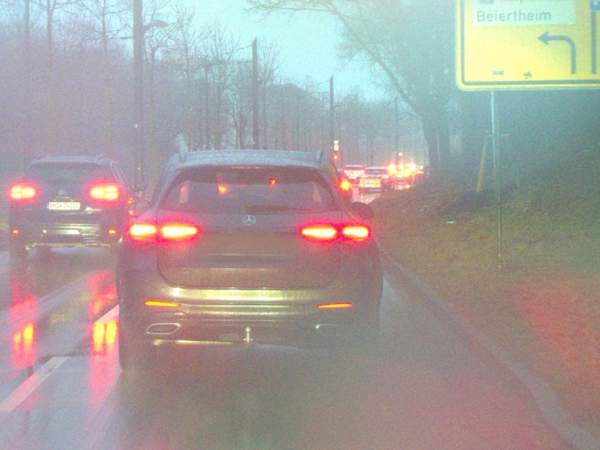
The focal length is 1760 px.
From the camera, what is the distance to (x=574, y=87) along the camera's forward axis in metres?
20.8

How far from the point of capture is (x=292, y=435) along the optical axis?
11.4 metres

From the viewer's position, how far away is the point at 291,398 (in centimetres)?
1144

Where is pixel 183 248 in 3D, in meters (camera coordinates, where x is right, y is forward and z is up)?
(-0.76, 11.47, -0.15)

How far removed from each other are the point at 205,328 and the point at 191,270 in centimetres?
39

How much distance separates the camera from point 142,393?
1143cm

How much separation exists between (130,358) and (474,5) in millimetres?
10535

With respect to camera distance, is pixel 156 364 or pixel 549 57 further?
pixel 549 57

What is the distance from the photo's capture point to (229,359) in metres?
11.5

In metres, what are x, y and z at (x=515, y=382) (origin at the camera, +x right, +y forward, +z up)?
(1.38, 11.36, -1.00)

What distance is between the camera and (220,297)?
11.5 metres

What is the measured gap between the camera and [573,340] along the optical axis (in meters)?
13.5

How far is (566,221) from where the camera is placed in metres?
30.7

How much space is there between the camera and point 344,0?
2090cm

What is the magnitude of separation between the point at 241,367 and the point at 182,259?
0.80 metres

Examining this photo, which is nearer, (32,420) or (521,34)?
(32,420)

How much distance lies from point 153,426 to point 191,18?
10238 millimetres

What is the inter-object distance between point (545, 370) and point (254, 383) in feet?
7.05

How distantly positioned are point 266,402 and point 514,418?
1599 millimetres

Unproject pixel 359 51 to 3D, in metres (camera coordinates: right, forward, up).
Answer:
(0.71, 20.95, 2.04)

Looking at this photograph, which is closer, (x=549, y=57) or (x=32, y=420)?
(x=32, y=420)
